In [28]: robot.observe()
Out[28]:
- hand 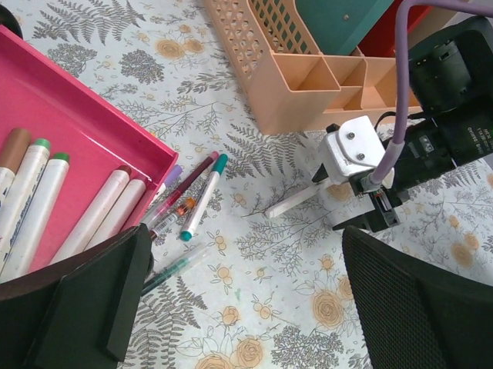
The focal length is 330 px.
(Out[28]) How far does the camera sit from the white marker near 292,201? 41.6 cm, roughly.
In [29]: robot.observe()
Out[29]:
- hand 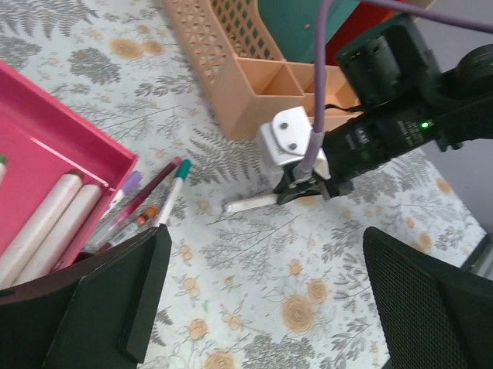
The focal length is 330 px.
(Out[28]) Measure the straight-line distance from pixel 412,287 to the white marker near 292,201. Approximately 33.3 cm.
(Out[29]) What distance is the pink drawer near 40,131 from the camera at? 22.9 cm, roughly.
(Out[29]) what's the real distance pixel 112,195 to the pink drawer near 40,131 ~6.5 cm
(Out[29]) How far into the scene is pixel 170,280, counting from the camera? Its depth is about 33.3 cm.
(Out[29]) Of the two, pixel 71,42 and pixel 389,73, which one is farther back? Pixel 71,42 lies farther out.
